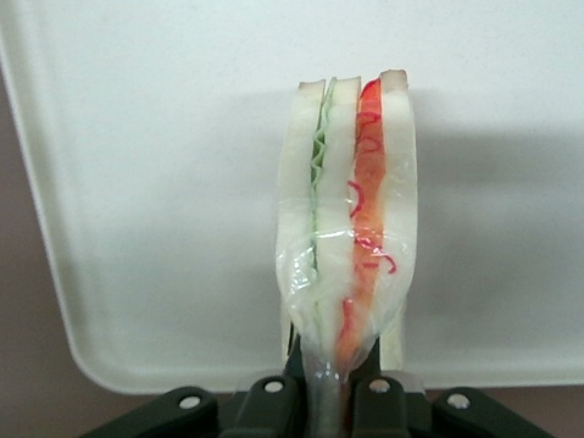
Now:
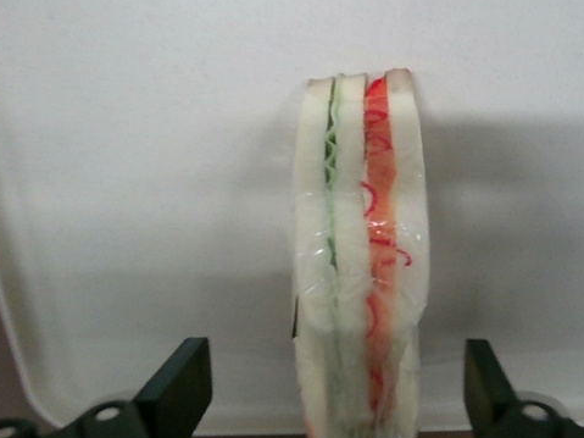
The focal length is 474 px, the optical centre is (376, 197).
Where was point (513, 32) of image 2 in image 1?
[502, 34]
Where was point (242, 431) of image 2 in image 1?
hidden
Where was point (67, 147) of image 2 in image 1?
[114, 132]
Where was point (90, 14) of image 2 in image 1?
[138, 17]
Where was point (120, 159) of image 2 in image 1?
[159, 143]
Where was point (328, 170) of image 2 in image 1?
moved
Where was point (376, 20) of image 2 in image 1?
[384, 23]
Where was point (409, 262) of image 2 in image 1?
moved
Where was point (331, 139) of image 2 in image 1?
moved
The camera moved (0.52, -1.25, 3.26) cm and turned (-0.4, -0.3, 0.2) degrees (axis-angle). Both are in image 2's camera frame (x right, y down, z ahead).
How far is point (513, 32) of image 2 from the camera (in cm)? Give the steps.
Same point in image 1: (502, 34)
Lens distortion: small
With the camera's turn undone = (502, 34) rotated by (0.4, 0.3, -0.2) degrees = (504, 30)
Disparity in x = 504 − 513 = -9 px, too small to triangulate
Depth ≈ 20.6 cm
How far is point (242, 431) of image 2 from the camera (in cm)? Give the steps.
Same point in image 1: hidden, so can't triangulate
Depth ≈ 26.8 cm
